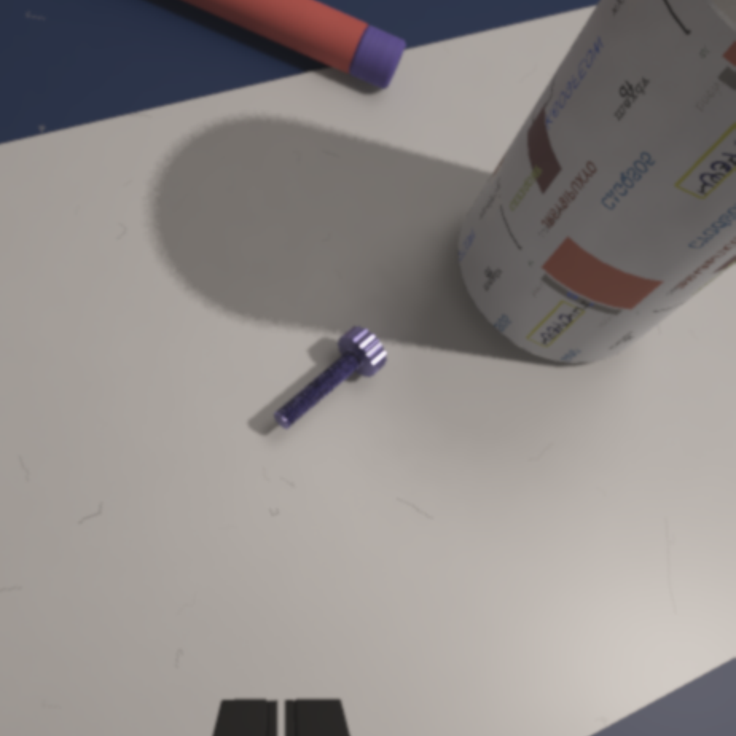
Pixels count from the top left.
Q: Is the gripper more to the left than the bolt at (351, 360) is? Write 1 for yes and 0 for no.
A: 1
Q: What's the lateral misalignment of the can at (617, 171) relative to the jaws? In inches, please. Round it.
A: 3 inches to the right.
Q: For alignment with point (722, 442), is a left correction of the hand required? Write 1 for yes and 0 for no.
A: 0
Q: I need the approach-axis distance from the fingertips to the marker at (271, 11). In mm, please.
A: About 179 millimetres along the axis.
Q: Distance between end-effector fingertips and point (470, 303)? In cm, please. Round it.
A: Distance is 17 centimetres.
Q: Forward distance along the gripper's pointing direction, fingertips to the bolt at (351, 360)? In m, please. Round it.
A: 0.12 metres in the pointing direction.
